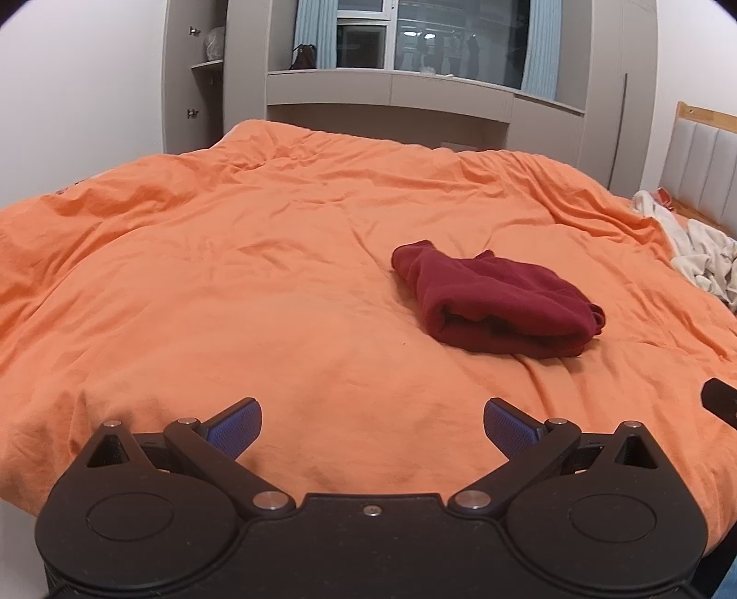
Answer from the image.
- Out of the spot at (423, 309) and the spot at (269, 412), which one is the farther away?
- the spot at (423, 309)
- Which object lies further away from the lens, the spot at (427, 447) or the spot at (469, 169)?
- the spot at (469, 169)
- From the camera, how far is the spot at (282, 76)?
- ~156.4 centimetres
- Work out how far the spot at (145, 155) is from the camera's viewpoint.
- ~145.9 centimetres
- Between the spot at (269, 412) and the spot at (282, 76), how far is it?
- ~204.3 centimetres
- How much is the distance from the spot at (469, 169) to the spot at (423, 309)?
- ~84.2 centimetres
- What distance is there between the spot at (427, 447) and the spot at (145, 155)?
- ~207.1 centimetres
